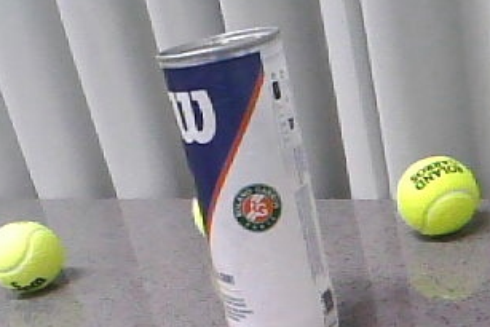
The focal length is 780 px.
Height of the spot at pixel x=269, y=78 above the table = 7 inches
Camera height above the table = 10 inches
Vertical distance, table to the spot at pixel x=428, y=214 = 1 inch
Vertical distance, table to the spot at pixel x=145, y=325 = 0 inches
